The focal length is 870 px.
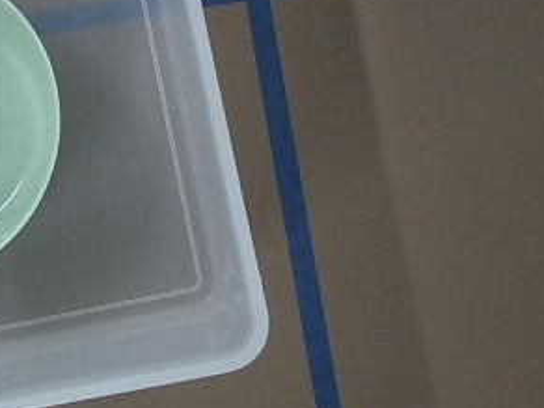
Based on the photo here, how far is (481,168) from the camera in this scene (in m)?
0.366

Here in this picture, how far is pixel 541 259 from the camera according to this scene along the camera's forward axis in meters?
0.368

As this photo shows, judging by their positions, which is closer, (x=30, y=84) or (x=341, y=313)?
(x=30, y=84)

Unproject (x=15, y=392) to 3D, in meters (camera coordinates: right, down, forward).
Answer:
(-0.077, 0.057, 0.256)

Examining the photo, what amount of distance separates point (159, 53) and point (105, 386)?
0.157m

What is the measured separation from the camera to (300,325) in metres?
0.358

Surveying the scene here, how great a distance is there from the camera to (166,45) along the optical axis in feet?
1.156

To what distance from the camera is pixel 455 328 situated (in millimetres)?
364

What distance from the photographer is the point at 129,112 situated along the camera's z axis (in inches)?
13.84

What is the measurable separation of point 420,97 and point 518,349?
0.360ft

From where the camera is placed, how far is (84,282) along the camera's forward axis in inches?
13.71

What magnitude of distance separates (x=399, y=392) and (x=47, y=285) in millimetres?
150

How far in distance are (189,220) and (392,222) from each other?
83 millimetres

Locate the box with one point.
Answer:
[204,213]

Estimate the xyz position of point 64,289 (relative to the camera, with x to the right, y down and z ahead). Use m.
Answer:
(-0.085, 0.035, 0.347)

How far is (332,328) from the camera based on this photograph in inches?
14.13
